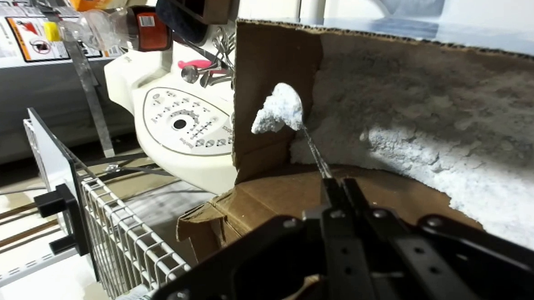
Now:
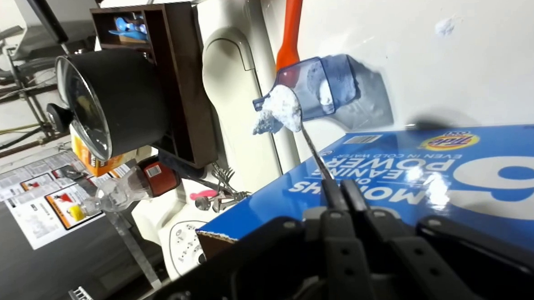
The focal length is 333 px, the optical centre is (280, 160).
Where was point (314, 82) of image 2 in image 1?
out of view
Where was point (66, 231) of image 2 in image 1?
[24, 62]
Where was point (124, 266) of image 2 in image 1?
[77, 125]
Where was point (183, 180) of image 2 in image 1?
[174, 44]
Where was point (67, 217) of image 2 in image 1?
[28, 48]
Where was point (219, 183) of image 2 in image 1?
[217, 53]
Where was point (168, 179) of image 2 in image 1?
[159, 37]
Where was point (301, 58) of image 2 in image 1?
out of view
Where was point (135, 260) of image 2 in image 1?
[93, 122]
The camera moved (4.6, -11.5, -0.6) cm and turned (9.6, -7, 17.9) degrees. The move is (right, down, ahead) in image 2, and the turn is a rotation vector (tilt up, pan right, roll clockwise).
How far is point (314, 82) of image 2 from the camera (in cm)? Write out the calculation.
Match in image 1: out of view, so can't triangulate
Depth by eye: about 36.1 cm
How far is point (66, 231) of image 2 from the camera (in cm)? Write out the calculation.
Match in image 1: (24, 62)
Lens distortion: small
With the camera's turn undone = (24, 62) rotated by (-9.6, 7, -17.9) degrees = (79, 194)
Shift in y = 194 - 231 = -37 px
Pixels from centre = 194 - 160 = 34 px
Depth = (focal length * move down - pixels from centre * move ahead) / shift = (333 * (-11.5) - 34 * (-0.6)) / (-37) = (-3829.5 - (-20.4)) / (-37) = -3809.1 / (-37) = 102.9 cm
